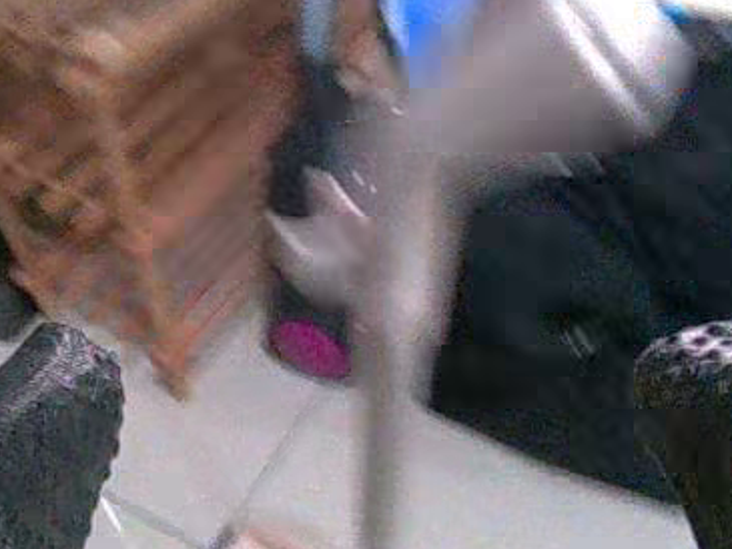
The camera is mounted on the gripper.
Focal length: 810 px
Question: what's the gap in depth from the surface at <638, 289> to the surface at <253, 153>
Use inches. Return JSON.
Answer: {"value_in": 5.6}

Question: Could you work out the distance between the surface at <159, 257> and the surface at <301, 493> (inches)? Return JSON.
Answer: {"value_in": 11.4}

Question: I'd like the distance from the camera to the surface at <179, 97>. Use inches. Return JSON.
Answer: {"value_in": 30.5}

